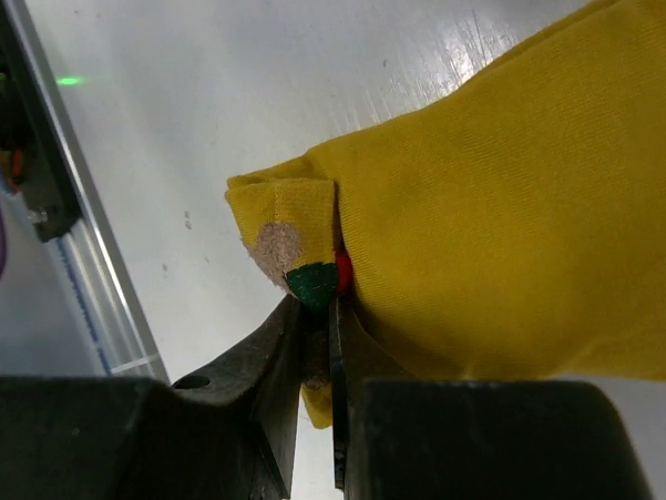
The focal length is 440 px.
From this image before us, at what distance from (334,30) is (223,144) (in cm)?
7.0

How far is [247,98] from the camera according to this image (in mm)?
165

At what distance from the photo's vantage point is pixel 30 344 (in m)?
0.45

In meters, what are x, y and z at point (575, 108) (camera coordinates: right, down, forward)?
(0.050, -0.029, 0.089)

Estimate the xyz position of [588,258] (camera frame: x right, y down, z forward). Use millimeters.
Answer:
(55, 2, 93)

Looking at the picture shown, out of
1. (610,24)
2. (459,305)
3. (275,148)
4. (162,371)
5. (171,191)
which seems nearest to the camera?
(610,24)

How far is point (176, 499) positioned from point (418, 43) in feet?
0.39

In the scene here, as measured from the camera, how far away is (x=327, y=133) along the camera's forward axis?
146 mm

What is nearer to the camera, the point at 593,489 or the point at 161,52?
the point at 593,489

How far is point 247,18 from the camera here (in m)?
0.16

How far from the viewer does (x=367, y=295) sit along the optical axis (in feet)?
0.42

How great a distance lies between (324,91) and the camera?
0.467 feet

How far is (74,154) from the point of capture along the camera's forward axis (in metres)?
0.28

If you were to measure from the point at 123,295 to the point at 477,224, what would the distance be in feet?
0.80

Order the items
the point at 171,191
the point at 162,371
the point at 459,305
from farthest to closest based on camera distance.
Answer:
the point at 162,371
the point at 171,191
the point at 459,305

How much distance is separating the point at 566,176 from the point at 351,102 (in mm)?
70

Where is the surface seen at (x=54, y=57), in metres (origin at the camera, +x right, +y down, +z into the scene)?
(-0.170, -0.118, 0.263)

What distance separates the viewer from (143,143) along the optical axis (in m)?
0.22

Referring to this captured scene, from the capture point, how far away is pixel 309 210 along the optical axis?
13.0 cm

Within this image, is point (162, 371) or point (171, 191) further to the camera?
point (162, 371)

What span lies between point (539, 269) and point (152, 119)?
18.8 cm

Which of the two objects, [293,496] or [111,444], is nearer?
[111,444]

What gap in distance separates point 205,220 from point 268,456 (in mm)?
147
